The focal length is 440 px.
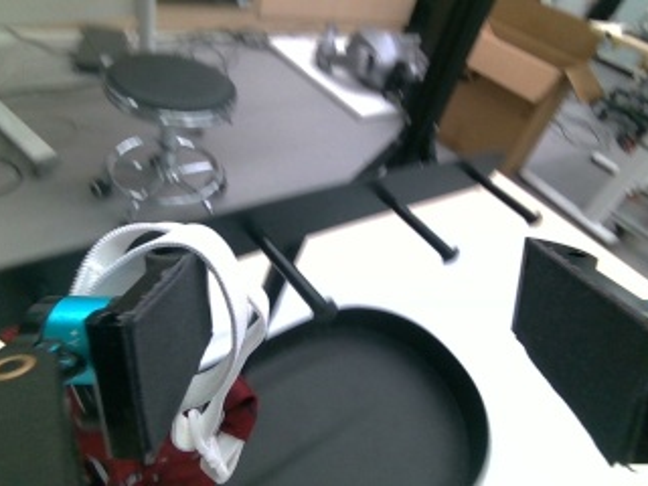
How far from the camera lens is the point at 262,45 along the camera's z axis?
8.578ft

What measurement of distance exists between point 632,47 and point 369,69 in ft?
3.842

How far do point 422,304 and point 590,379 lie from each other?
333 mm

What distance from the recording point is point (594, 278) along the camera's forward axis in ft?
0.268

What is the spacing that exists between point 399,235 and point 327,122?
171.9cm

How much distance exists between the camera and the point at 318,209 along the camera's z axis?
168 mm

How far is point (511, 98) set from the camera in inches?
72.70

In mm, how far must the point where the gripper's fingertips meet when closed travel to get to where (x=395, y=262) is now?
335

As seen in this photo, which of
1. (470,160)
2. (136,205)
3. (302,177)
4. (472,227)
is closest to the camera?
(470,160)

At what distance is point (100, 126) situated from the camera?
159.5 cm

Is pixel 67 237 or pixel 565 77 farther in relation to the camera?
pixel 565 77

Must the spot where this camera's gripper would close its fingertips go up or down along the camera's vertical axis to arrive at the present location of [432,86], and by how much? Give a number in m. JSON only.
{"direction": "up", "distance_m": 0.475}

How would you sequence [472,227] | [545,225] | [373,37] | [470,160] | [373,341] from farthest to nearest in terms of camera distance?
[373,37]
[545,225]
[472,227]
[373,341]
[470,160]

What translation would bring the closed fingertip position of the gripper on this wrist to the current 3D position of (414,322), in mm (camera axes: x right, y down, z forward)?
(62, 55, 231)

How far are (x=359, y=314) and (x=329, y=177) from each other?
1445mm

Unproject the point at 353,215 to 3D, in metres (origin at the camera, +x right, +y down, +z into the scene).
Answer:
(0.012, -0.012, 0.186)

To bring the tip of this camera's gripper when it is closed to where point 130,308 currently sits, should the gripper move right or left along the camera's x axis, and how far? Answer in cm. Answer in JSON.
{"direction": "left", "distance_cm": 3.9}

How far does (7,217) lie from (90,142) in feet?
1.410

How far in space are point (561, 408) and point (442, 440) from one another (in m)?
0.122

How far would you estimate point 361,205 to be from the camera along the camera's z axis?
0.604ft

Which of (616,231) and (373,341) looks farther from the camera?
(616,231)

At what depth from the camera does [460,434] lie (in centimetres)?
31.7

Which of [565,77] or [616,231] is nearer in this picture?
[565,77]

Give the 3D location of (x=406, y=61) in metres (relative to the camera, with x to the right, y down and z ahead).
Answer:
(0.439, -0.971, 2.352)

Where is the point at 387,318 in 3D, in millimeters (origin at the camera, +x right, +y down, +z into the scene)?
(51, 60, 351)

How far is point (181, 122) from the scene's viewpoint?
1.017m

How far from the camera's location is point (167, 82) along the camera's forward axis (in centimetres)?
106.5
